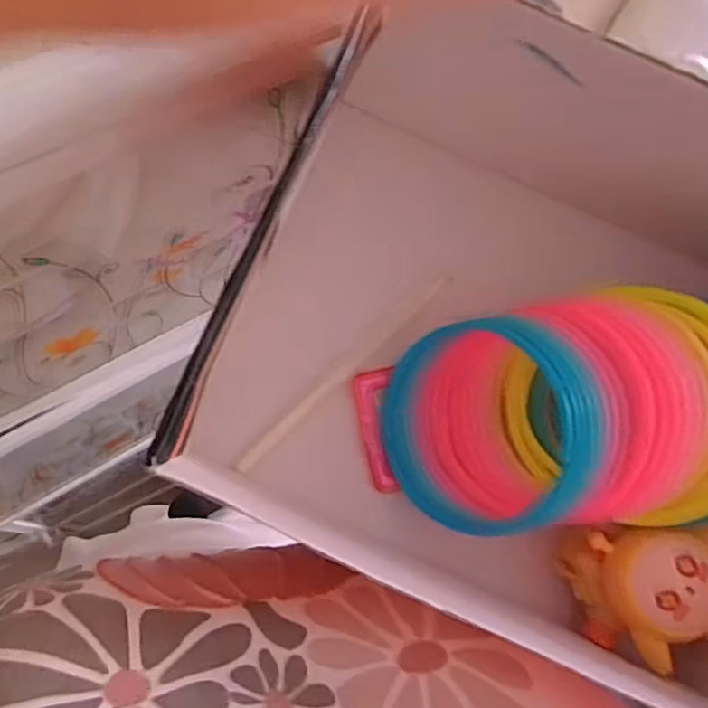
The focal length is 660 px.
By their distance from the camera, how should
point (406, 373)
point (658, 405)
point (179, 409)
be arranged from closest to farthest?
point (179, 409), point (658, 405), point (406, 373)

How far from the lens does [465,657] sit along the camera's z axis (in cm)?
23.5

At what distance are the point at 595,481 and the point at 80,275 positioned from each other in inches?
9.84

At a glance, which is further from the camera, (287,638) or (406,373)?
(406,373)

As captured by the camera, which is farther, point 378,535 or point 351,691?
point 378,535

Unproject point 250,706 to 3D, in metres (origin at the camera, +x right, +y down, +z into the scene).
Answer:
(-0.035, 0.111, 0.205)

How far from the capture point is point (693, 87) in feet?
0.779

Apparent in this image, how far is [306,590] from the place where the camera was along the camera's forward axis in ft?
0.787

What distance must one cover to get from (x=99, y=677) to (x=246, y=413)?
129mm

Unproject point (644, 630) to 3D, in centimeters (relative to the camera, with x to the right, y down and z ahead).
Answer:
(10.7, 10.8, 28.4)

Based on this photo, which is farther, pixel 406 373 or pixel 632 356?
pixel 406 373

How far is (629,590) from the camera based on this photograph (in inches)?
11.13

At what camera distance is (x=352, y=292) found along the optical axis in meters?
0.323

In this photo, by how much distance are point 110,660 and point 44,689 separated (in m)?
0.022

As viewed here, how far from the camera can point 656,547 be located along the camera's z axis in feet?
0.924

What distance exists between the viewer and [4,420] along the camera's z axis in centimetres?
42.4

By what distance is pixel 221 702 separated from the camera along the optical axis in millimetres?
203

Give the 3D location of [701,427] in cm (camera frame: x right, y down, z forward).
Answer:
(11.4, 2.5, 25.5)

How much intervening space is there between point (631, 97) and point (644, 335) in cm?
8.3

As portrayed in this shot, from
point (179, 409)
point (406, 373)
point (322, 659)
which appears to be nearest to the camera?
point (179, 409)

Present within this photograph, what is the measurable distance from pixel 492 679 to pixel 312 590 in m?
0.065

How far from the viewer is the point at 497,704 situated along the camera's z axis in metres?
0.229

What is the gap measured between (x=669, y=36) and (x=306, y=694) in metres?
0.803
